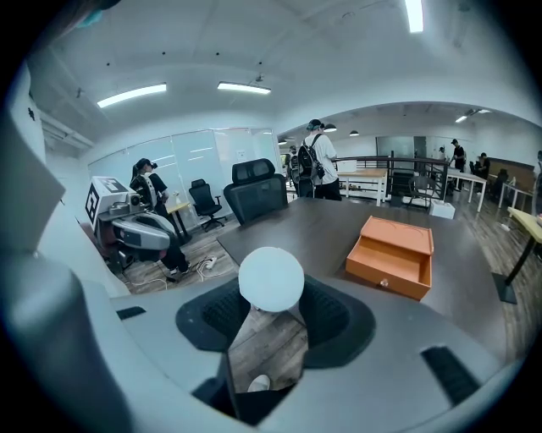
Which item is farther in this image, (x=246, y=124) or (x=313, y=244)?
(x=246, y=124)

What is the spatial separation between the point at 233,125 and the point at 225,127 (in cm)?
24.3

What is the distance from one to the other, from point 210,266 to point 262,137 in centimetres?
399.0

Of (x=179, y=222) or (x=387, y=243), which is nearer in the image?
(x=387, y=243)

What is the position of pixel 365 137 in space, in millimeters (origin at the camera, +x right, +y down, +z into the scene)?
(3550, -2951, 3814)

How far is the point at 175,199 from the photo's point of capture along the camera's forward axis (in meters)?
2.58

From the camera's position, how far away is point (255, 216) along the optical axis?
1000 mm

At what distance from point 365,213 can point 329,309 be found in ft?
2.55

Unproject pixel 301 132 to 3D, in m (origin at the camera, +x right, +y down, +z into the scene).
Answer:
(1.019, -2.846, 3.926)

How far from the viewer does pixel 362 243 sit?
0.41 metres

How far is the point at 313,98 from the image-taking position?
2686 millimetres

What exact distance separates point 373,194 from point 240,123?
4.12m

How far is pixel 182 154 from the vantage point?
2.50 m

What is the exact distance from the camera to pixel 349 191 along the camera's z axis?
3.20 metres

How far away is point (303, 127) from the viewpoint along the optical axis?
3492 mm

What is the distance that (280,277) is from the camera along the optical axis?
0.259 ft

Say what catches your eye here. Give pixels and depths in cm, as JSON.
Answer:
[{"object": "white ball", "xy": [272, 278], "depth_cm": 7.9}]

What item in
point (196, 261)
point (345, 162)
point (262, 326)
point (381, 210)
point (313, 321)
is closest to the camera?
point (313, 321)
